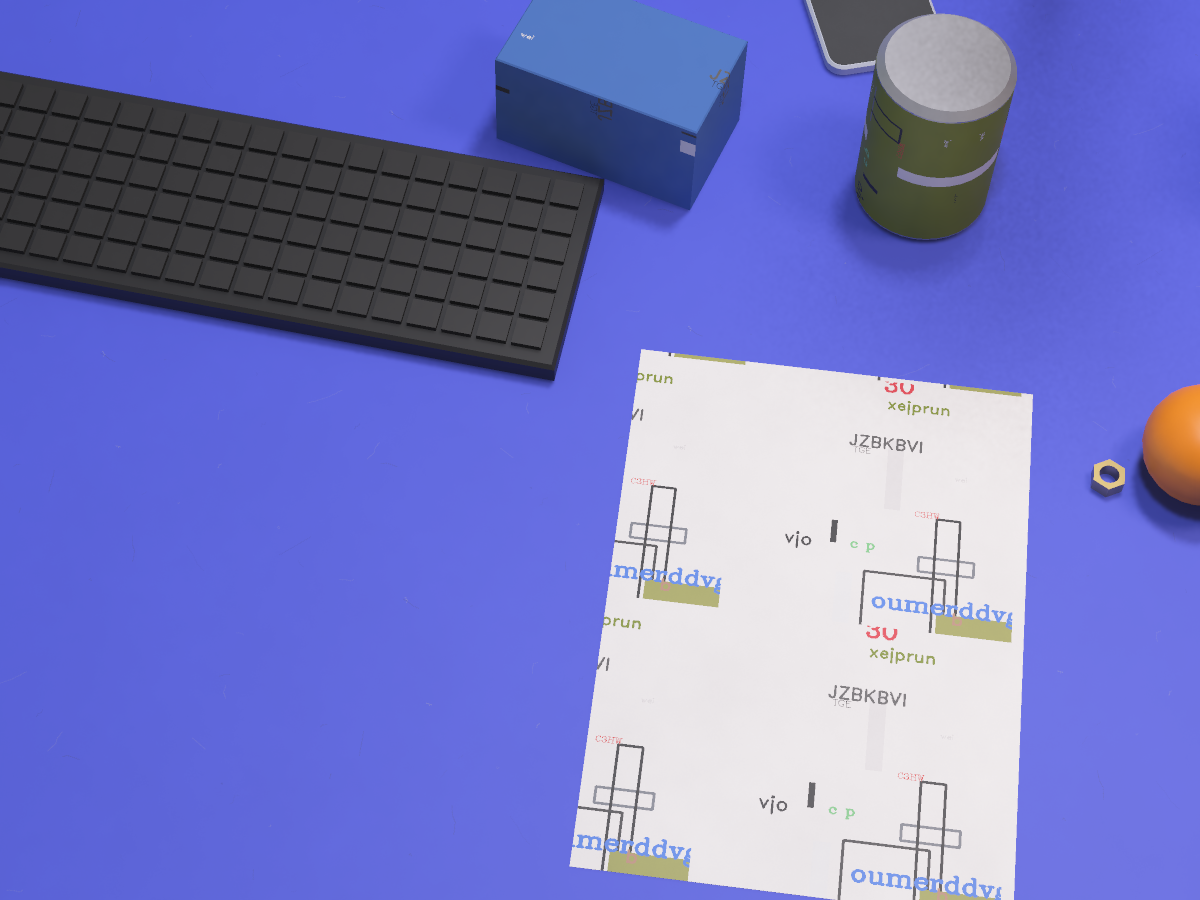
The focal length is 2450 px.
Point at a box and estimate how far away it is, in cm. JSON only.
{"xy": [621, 93], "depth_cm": 131.6}
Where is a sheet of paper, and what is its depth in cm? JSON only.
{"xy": [812, 636], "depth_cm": 122.6}
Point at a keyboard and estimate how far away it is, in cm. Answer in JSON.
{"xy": [291, 225], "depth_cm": 133.4}
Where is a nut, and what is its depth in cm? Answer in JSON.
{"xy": [1109, 470], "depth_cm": 127.6}
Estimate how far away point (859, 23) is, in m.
1.426
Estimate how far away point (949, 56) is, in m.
1.282
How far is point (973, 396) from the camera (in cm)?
130.2
